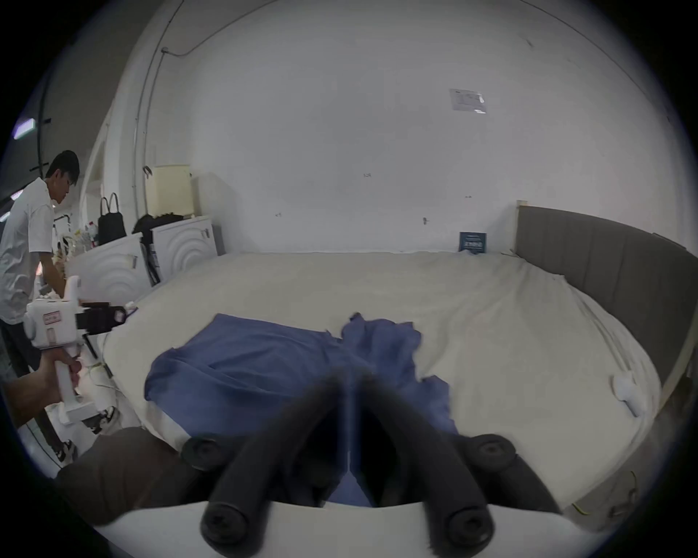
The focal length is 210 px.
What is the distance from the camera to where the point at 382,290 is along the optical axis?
2.154 ft

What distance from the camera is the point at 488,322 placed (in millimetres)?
432

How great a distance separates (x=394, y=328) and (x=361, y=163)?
1.065m

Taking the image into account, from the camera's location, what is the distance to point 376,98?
94.1 cm

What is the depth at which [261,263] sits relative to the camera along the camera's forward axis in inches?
42.07

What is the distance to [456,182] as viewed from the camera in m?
1.027

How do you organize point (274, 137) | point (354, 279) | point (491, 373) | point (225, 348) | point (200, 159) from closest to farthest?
point (491, 373), point (225, 348), point (354, 279), point (274, 137), point (200, 159)

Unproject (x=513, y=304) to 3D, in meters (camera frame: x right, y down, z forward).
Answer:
(0.481, 0.074, 0.476)

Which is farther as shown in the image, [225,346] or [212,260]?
[212,260]

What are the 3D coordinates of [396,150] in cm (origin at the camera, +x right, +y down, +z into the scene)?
(27.9, -75.8, 104.9)

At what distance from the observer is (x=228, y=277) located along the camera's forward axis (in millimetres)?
894

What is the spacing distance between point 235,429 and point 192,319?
0.500m

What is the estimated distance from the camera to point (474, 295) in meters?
0.556

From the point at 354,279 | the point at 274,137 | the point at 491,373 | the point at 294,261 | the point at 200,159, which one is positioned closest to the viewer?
the point at 491,373

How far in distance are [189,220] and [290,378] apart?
148.7cm

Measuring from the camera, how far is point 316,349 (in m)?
0.378

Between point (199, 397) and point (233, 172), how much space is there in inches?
65.18

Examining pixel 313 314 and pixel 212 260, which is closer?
pixel 313 314

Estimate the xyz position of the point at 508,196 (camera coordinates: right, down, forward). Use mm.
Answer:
(980, -509, 958)

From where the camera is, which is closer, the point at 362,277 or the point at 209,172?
the point at 362,277

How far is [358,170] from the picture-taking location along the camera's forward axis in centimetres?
114.5

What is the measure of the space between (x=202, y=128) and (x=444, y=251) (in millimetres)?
2267

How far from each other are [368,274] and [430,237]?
617mm
